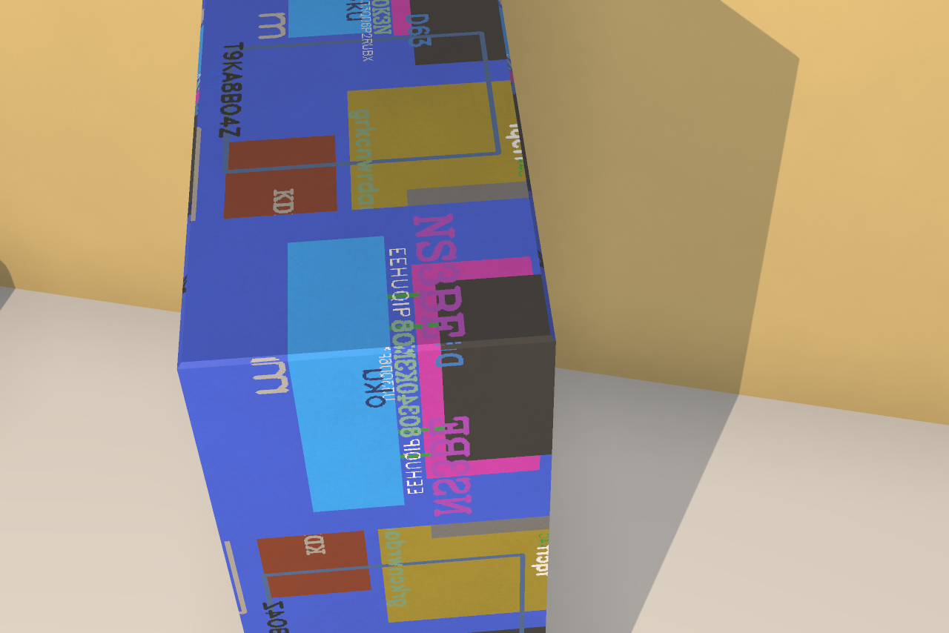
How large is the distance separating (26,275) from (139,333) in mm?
48

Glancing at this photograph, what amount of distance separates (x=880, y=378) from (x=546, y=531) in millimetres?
224

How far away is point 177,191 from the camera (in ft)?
1.582

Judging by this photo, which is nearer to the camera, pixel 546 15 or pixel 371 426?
pixel 371 426

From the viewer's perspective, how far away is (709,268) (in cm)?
45.8

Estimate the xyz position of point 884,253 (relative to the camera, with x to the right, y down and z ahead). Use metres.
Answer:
(0.121, -0.019, 0.439)

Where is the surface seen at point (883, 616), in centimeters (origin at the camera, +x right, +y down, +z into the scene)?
(12.2, 8.9, 44.0)

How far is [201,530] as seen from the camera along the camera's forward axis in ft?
1.525

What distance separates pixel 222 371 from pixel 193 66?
0.216 m

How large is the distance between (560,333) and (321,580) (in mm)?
213

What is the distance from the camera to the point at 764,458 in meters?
0.480

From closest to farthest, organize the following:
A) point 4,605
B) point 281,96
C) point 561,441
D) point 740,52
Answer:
point 281,96
point 740,52
point 4,605
point 561,441

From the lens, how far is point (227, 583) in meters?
0.451

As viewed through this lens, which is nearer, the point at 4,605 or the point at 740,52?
the point at 740,52

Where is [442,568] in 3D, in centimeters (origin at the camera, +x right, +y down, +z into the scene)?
(-0.6, 5.0, 29.5)

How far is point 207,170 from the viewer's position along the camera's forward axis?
0.277 m

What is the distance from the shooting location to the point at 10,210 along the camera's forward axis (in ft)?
1.662

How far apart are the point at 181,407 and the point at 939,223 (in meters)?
0.251

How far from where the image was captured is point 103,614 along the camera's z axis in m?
0.445

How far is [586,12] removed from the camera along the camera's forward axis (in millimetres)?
398

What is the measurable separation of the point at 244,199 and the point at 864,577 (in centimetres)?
26.0

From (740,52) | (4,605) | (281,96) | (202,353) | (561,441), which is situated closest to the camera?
(202,353)

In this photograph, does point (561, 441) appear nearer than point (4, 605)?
No
